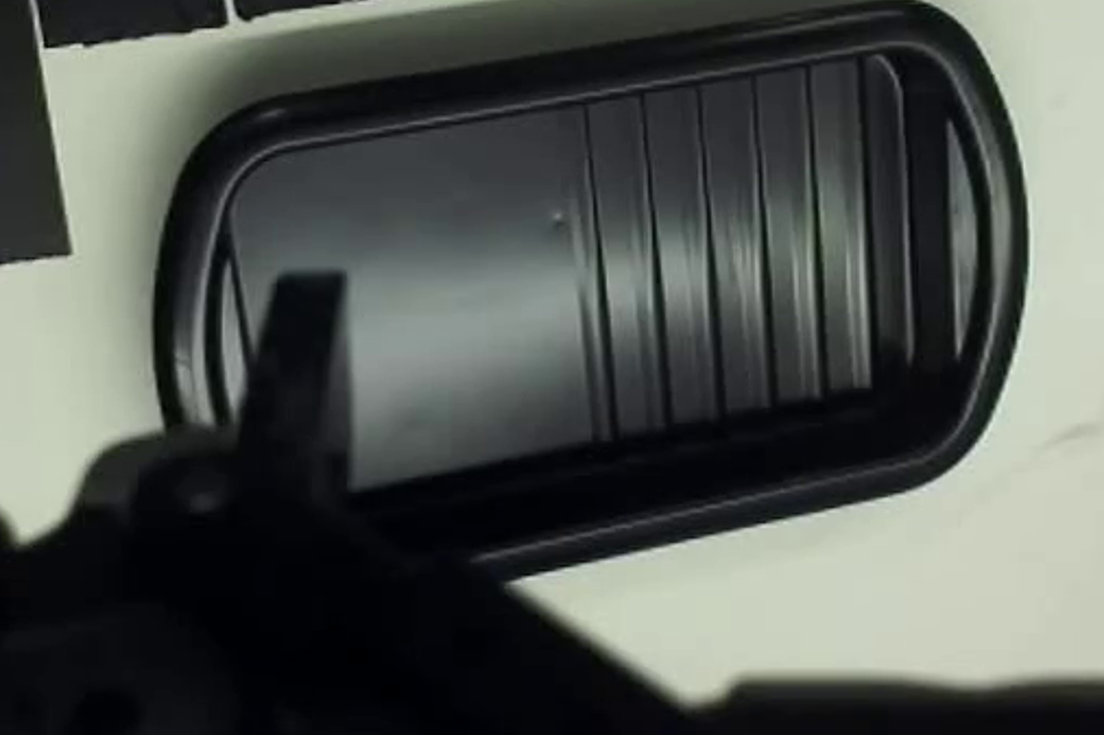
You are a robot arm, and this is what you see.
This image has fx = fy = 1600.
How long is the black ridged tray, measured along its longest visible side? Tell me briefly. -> Estimated 263 millimeters.
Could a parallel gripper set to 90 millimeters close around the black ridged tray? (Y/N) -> N
